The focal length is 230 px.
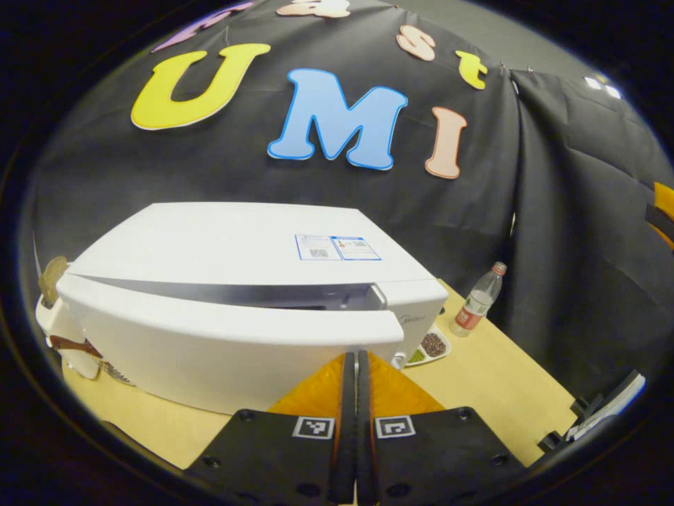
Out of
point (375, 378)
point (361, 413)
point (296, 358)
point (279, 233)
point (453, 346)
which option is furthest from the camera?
point (453, 346)

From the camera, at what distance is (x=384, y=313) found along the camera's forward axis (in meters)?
0.157

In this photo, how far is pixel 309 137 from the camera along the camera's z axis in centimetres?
49.6

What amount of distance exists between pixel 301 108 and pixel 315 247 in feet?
1.475

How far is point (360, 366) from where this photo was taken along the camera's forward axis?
116 millimetres

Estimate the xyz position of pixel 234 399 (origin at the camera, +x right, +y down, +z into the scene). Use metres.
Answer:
(-0.108, 0.164, 0.162)

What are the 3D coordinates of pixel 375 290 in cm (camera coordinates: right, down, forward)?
(3.3, 3.8, 19.3)

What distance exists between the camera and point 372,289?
195 mm

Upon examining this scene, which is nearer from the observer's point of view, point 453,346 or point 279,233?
point 279,233

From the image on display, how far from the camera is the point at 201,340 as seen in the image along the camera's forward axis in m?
0.115

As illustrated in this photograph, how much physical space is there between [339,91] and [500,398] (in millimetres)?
918

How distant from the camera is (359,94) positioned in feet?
1.528

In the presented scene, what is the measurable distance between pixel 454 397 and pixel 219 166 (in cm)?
75.8

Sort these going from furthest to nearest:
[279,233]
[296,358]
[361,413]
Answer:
[279,233] → [296,358] → [361,413]

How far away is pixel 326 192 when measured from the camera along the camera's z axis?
58.5 cm

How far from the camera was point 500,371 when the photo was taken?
1.165 feet

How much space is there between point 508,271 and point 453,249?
0.280 m

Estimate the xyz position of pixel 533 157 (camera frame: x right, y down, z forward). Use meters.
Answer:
(0.819, -0.479, 0.591)

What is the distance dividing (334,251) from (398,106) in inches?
23.03

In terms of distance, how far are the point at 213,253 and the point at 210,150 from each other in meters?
0.388

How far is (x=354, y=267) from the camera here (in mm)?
218

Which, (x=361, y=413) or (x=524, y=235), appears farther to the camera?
(x=524, y=235)

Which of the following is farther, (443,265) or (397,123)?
(443,265)
